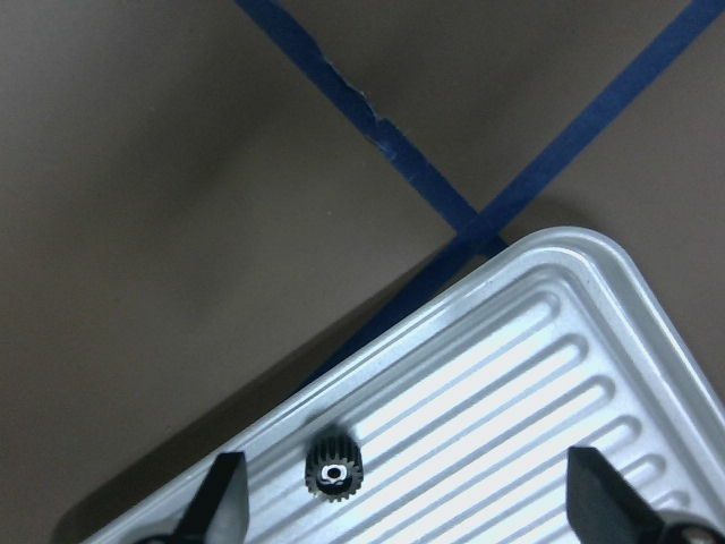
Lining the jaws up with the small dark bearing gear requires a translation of 2.4cm to the left and 2.1cm down.
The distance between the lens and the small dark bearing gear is 19.8cm.
